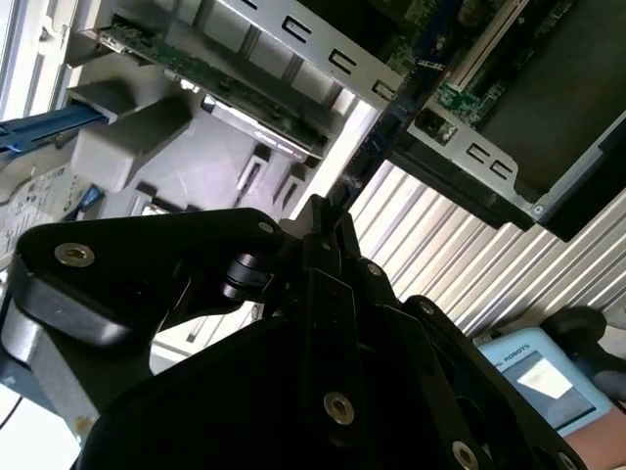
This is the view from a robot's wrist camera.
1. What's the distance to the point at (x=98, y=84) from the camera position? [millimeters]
305 millimeters from the camera.
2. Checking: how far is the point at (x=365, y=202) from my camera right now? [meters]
The camera is 0.372 meters from the point at (x=365, y=202).
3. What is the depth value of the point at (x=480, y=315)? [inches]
The point at (x=480, y=315) sits about 17.4 inches away.
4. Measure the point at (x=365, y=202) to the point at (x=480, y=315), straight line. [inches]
roughly 7.9 inches
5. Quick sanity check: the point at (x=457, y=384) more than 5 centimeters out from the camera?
yes
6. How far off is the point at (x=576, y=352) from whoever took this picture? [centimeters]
Around 43.8 centimeters.
